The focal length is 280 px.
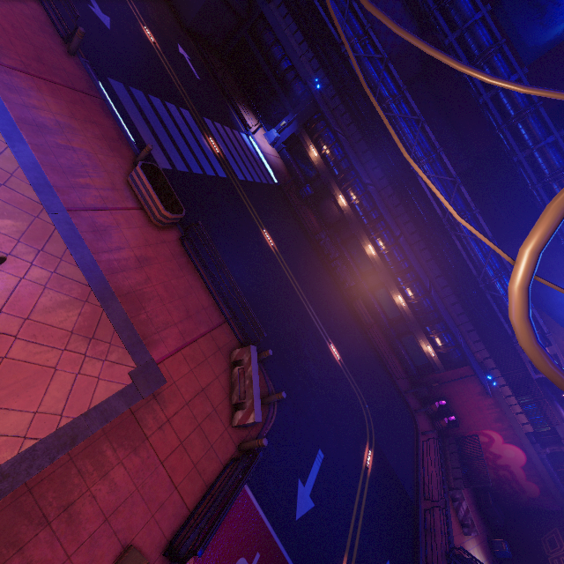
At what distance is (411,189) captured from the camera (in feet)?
73.6

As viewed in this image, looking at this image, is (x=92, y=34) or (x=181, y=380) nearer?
(x=181, y=380)

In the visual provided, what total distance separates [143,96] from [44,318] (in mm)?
12363

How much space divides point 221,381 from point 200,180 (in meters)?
9.99

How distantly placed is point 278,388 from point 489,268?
59.7 ft

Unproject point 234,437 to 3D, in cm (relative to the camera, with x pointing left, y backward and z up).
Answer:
(147, -879, -485)

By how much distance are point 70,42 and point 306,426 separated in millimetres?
18224

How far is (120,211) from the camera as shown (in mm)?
9312

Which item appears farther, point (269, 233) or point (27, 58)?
point (269, 233)

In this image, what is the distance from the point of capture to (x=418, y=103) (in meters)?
29.9

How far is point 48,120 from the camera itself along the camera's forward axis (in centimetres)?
880

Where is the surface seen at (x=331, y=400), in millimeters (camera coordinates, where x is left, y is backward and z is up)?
(-2548, -14430, -6065)

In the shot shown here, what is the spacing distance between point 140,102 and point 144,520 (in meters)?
15.9

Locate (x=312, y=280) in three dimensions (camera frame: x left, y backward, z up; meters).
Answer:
(-2.09, -19.42, 0.09)

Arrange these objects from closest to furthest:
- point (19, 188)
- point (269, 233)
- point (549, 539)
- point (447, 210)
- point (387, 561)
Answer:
point (19, 188), point (387, 561), point (269, 233), point (447, 210), point (549, 539)

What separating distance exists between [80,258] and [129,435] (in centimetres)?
472

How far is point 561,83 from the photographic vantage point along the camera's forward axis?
2570 centimetres

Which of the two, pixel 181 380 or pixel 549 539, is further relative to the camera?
pixel 549 539

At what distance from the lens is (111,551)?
18.0ft

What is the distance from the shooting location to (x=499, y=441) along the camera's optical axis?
2397 cm

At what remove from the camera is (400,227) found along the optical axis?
23234mm

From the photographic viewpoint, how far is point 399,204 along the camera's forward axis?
2297 cm

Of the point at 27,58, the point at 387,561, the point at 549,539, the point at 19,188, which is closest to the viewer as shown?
the point at 19,188
